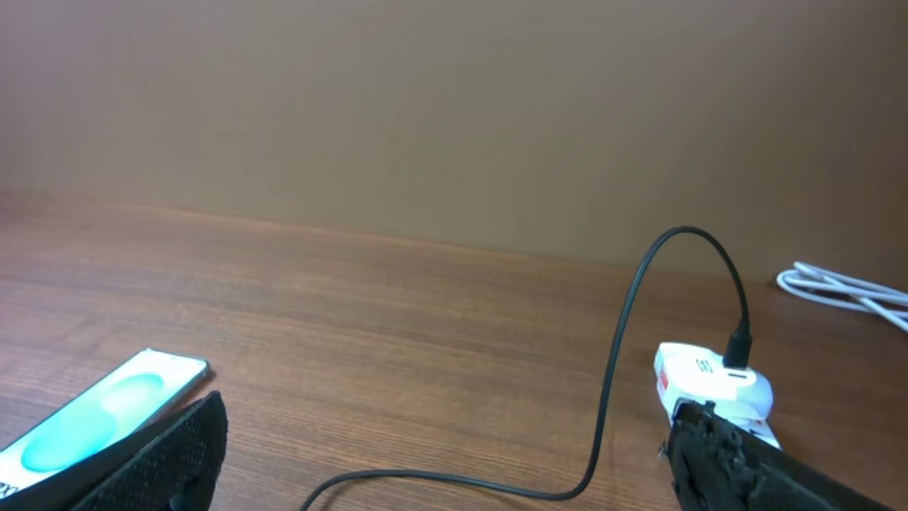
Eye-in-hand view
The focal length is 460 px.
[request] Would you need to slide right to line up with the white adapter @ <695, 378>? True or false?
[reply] true
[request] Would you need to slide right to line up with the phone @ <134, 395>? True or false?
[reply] false
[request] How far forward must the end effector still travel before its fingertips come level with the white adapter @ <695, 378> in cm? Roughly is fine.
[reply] 19 centimeters
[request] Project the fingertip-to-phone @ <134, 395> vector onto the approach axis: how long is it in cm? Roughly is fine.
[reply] 19 centimeters
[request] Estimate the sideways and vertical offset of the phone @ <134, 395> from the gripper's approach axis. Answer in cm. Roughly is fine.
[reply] 23 centimeters to the left and 16 centimeters down
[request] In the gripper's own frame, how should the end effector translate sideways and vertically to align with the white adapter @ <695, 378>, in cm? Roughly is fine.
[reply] 17 centimeters to the right and 14 centimeters down
